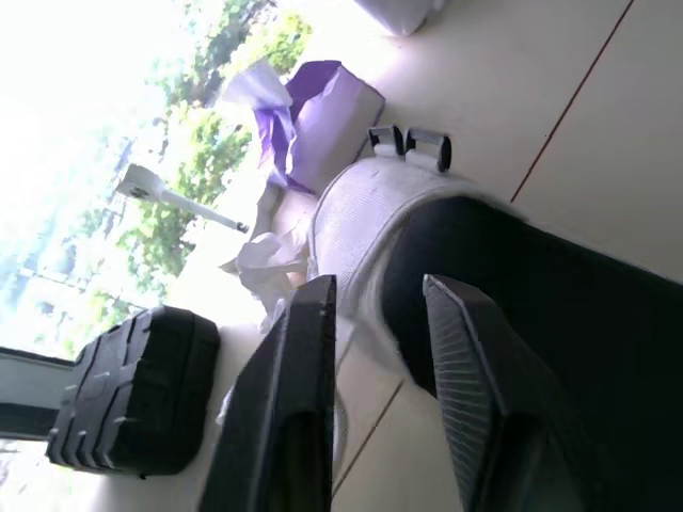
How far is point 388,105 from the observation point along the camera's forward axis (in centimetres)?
34.7

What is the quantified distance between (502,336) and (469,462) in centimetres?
2.1

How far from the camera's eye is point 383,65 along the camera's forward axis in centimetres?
38.2

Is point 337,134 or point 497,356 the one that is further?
point 337,134

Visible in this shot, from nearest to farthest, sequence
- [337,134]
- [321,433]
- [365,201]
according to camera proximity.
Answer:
[321,433] < [365,201] < [337,134]

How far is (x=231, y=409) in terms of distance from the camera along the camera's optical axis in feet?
0.20

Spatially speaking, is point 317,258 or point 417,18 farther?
point 417,18

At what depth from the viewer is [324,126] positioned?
34.5cm

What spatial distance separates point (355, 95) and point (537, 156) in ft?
0.59

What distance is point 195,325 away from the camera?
0.43m

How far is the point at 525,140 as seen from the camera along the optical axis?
22.0 cm

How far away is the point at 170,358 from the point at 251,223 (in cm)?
16.3

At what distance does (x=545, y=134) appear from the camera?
21.0 cm

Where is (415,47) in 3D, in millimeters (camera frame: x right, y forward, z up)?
(62, 356, 178)

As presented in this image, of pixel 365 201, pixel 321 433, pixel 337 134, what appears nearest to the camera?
pixel 321 433

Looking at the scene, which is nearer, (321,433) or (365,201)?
(321,433)

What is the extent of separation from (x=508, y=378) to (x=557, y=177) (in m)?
0.17

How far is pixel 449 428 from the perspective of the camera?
79mm

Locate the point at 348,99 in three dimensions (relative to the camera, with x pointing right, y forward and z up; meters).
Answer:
(0.004, 0.344, 0.129)

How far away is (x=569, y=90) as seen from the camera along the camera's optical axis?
0.21 m

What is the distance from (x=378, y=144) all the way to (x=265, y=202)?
24.8cm

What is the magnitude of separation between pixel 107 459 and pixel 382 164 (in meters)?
0.35

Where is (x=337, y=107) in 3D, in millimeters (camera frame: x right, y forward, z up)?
(-4, 344, 123)
